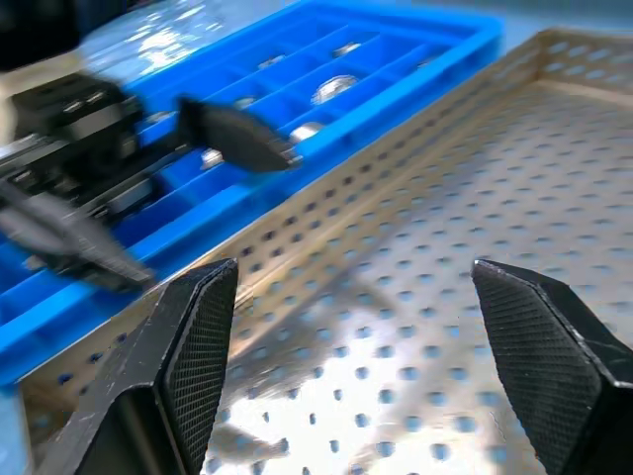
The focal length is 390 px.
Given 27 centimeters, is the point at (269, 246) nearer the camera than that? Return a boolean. True
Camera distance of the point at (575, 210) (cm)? 21 centimeters
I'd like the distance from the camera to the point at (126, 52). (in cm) 59 centimeters
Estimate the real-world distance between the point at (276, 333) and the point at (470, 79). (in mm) 211 millimeters
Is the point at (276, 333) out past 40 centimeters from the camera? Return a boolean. False
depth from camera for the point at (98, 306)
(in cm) 16 centimeters
